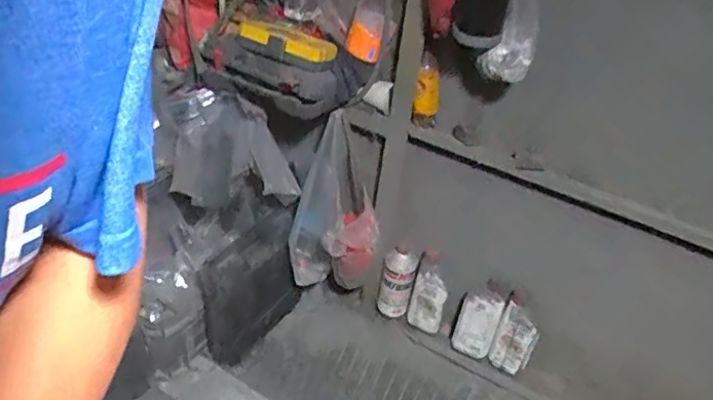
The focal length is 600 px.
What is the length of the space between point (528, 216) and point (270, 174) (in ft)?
1.905

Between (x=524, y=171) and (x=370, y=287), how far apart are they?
20.12 inches

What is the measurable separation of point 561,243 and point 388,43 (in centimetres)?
54.5

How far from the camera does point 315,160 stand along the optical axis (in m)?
1.363

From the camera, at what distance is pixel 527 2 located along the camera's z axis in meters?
0.992

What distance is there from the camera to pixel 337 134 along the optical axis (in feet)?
4.397

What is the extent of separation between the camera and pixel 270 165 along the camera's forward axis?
1.370 m

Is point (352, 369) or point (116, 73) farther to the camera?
point (352, 369)

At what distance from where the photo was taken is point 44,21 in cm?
20.0

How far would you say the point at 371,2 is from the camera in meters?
1.193

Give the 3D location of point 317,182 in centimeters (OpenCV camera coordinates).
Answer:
(-8.8, -4.1, 137.5)

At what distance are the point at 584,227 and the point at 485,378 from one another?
470mm

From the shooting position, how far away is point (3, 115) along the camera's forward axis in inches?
8.17

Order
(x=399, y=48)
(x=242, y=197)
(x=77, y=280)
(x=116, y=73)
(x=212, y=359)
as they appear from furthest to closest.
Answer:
(x=242, y=197) > (x=212, y=359) > (x=399, y=48) > (x=77, y=280) > (x=116, y=73)

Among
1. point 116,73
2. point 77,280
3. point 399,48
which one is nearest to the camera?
point 116,73

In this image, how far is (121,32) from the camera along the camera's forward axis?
0.752 feet

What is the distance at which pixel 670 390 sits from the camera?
1.294 m

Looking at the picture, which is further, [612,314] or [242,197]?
[242,197]

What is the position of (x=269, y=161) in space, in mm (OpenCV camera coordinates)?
(-197, -87, 1367)

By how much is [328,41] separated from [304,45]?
0.060m

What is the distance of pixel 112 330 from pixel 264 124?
3.293ft

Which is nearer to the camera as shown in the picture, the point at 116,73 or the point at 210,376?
the point at 116,73

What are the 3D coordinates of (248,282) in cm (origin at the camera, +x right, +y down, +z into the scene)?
(-24.1, 18.4, 134.1)
